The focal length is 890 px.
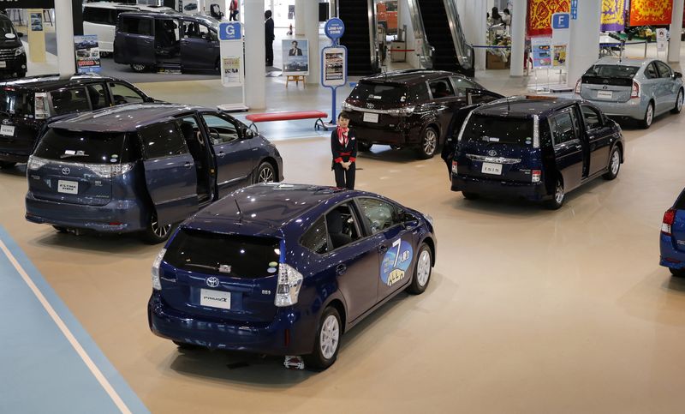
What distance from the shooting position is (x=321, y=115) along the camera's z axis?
18.9 metres

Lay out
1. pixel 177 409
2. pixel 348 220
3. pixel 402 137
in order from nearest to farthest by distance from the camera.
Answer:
pixel 177 409
pixel 348 220
pixel 402 137

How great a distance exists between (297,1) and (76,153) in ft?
83.8

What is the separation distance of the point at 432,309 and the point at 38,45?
22725 mm

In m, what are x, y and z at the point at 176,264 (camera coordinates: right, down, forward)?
(-1.29, 0.45, 6.95)

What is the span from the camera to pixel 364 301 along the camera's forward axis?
25.4 ft

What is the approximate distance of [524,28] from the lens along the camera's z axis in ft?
93.4

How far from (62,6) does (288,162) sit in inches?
306

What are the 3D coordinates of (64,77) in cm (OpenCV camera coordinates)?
(-454, -211, 1462)

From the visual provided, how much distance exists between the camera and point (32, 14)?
2692cm

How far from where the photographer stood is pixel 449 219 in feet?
39.5

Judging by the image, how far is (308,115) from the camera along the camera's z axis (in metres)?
18.9

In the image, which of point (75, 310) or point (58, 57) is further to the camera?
point (58, 57)

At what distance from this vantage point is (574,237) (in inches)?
442

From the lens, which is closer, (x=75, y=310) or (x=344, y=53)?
(x=75, y=310)

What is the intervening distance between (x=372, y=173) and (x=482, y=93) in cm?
350

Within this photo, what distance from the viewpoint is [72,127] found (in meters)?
10.2

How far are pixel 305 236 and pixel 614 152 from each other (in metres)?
8.52

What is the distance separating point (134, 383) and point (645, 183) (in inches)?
386

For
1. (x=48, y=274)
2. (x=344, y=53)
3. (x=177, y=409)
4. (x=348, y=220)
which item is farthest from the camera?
(x=344, y=53)

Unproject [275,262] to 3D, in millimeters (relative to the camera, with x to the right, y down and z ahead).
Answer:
(-506, 419, 6734)

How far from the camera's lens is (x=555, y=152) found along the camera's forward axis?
12047 millimetres

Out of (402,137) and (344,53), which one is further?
(344,53)
